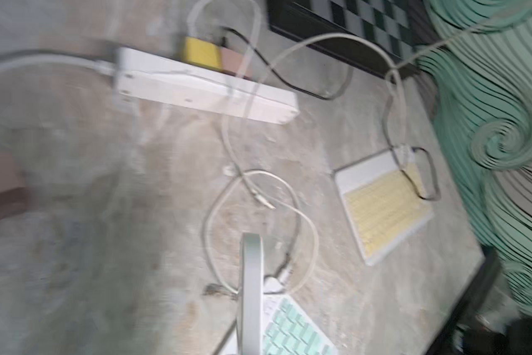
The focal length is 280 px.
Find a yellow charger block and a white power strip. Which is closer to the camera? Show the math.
Yellow charger block: pixel (200, 52), depth ≈ 33.2 cm
White power strip: pixel (156, 78), depth ≈ 28.4 cm
Depths: 28.4 < 33.2
Answer: white power strip
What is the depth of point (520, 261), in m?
0.678
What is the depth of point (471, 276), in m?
0.622
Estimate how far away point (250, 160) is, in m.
0.372
